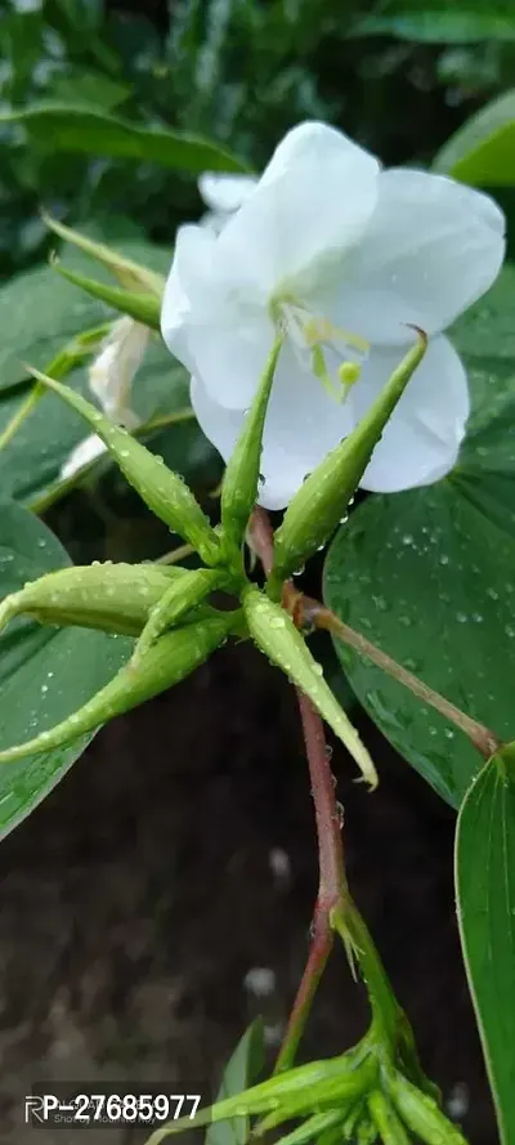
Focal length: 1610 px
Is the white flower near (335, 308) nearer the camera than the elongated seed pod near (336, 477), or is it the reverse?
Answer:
the elongated seed pod
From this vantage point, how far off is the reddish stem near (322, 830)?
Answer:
~0.220 m
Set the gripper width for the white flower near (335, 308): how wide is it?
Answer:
~0.054 m
